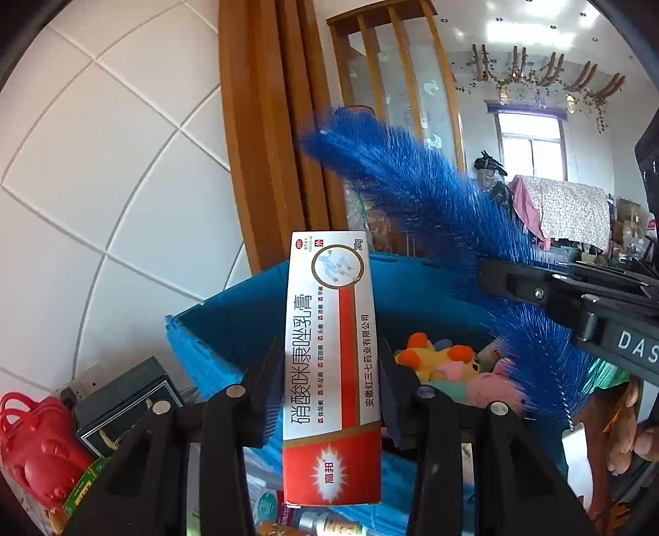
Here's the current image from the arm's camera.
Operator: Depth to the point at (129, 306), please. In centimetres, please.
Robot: Approx. 52.8 cm.
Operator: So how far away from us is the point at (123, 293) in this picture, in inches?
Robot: Approx. 20.2 in.
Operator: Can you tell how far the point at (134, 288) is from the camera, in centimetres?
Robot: Approx. 54.0 cm.
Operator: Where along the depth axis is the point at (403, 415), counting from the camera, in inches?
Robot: Approx. 2.8 in.
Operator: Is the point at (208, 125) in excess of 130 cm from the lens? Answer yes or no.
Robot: No.
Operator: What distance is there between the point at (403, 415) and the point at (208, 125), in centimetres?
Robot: Approx. 88.0 cm.
